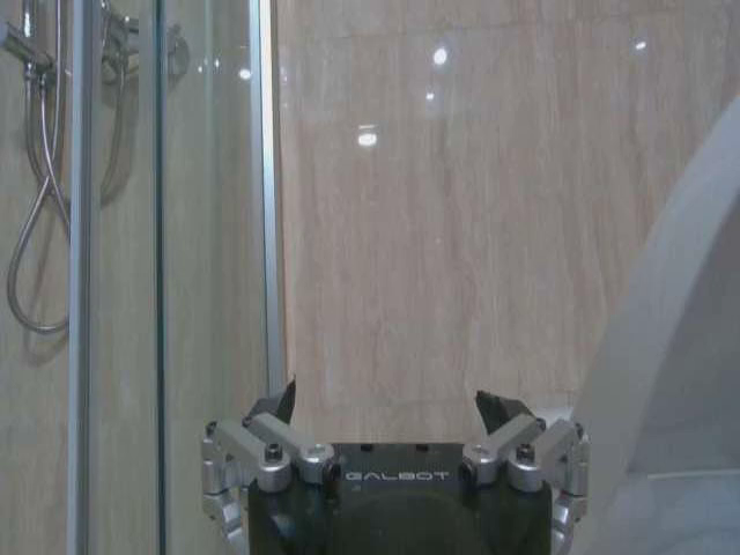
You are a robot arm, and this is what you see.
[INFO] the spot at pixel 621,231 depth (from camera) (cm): 76
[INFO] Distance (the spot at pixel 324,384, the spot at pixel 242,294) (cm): 22
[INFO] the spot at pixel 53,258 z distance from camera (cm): 80
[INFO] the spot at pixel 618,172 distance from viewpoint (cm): 77
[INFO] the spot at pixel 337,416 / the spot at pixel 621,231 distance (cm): 65
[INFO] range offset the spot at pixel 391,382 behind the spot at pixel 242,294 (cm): 10
